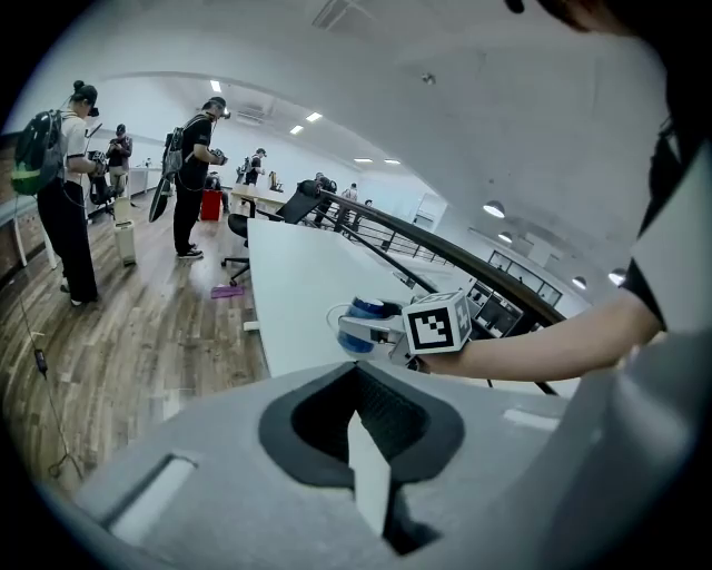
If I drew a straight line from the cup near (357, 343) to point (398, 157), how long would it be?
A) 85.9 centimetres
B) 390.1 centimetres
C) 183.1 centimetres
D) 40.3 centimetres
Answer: B) 390.1 centimetres
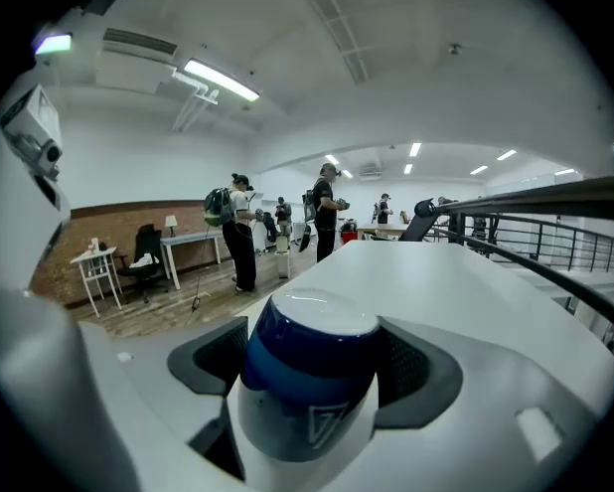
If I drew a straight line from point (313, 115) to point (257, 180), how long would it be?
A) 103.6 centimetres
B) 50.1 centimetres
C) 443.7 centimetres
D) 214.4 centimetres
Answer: D) 214.4 centimetres
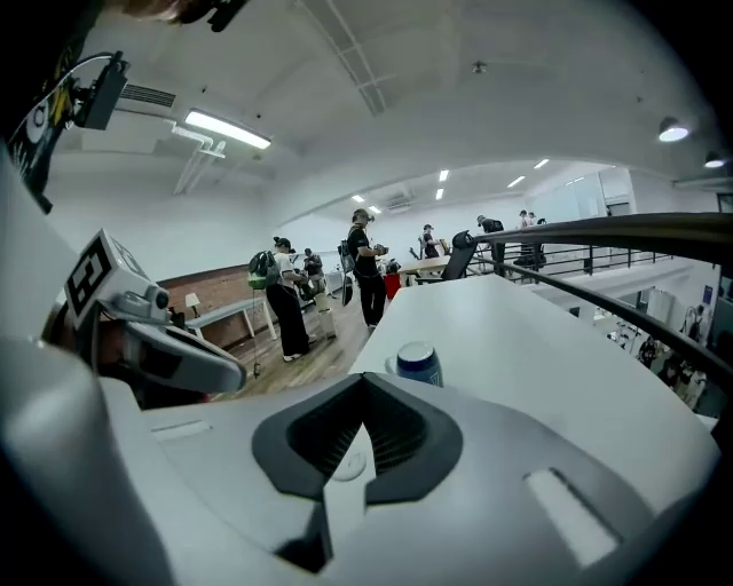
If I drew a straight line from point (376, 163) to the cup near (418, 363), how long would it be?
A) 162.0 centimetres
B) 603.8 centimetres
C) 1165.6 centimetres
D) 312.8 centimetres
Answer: D) 312.8 centimetres
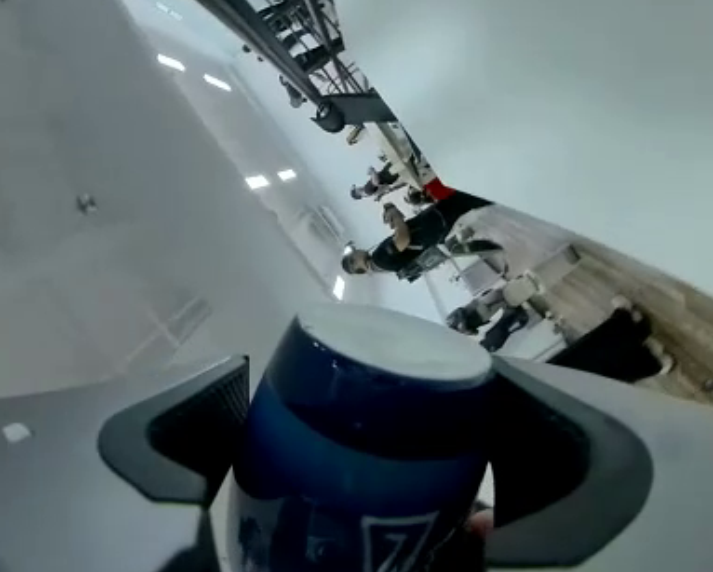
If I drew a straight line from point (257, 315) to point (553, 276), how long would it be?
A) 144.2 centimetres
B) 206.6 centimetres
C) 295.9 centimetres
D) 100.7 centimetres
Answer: C) 295.9 centimetres
